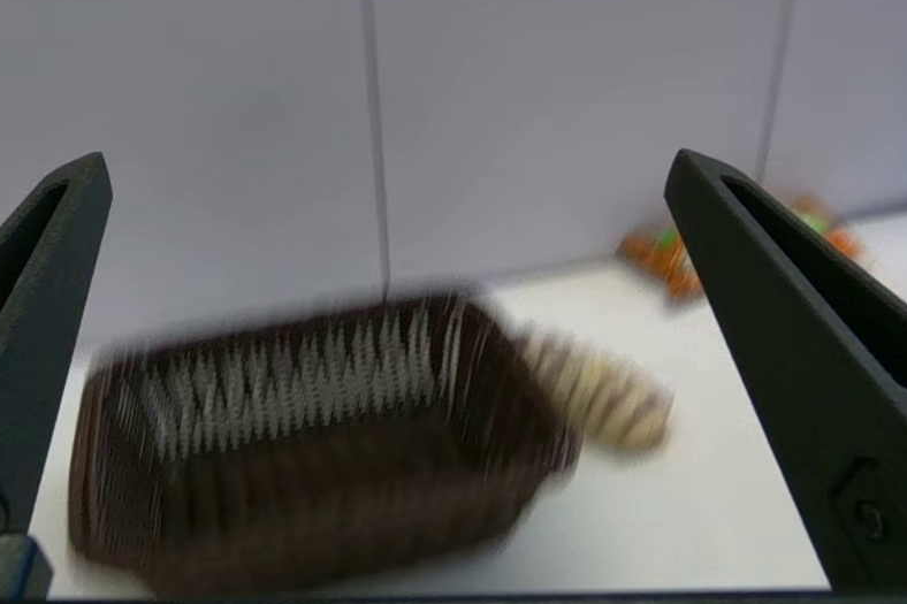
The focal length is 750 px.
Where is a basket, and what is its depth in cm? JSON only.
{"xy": [328, 446], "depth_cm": 57.5}
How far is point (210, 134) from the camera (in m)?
0.65
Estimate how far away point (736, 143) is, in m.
0.76
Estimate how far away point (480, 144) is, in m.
0.70
